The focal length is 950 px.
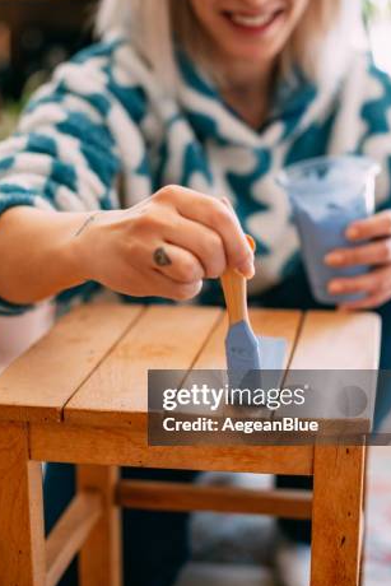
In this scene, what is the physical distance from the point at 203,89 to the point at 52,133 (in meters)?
0.27

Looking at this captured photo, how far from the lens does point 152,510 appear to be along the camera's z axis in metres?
1.42

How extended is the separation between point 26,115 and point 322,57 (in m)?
0.45

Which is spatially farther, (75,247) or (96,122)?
(96,122)

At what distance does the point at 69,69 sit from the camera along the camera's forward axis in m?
1.30

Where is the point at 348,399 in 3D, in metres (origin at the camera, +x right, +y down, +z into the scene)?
(0.14, 0.10, 0.87)

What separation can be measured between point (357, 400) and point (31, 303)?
1.31 feet

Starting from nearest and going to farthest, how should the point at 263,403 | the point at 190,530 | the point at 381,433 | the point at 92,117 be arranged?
the point at 263,403 < the point at 381,433 < the point at 92,117 < the point at 190,530

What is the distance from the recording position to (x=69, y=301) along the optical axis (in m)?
1.31

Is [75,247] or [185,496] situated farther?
[185,496]

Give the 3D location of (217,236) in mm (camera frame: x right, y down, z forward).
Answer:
(18, -47, 777)

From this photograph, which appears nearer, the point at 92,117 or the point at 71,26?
the point at 92,117

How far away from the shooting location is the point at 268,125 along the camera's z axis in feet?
4.54

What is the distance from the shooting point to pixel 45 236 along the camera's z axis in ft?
3.11

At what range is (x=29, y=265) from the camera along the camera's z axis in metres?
0.97

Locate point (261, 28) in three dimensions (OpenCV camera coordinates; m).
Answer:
(0.09, -0.36, 1.28)

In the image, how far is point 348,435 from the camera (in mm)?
841

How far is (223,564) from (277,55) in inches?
31.6

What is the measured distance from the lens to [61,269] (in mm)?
926

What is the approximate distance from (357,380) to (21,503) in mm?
341

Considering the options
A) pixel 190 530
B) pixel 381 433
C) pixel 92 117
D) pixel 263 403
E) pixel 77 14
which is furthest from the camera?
pixel 77 14

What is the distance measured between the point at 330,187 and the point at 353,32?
432 millimetres

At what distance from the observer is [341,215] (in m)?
1.10
